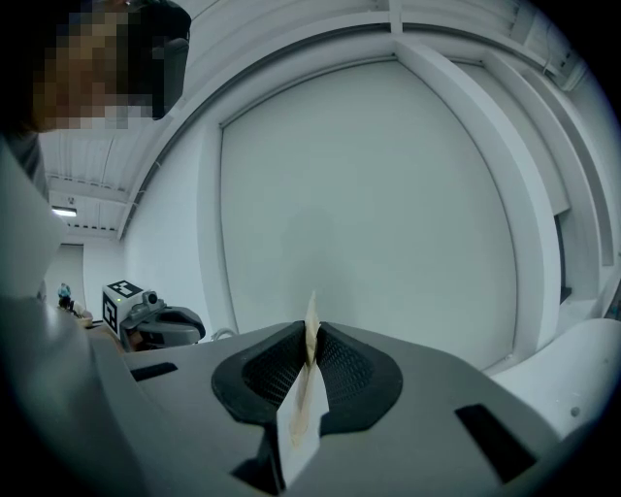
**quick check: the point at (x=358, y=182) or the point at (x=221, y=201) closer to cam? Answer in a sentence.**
That's the point at (x=358, y=182).

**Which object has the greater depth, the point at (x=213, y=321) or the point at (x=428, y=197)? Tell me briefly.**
Probably the point at (x=213, y=321).

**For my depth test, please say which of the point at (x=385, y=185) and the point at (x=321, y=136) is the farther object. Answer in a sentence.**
The point at (x=321, y=136) sits farther back.

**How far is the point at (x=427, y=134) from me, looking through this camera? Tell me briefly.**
Roughly 44.5 centimetres.

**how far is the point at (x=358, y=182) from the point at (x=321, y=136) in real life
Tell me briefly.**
approx 31.2 centimetres

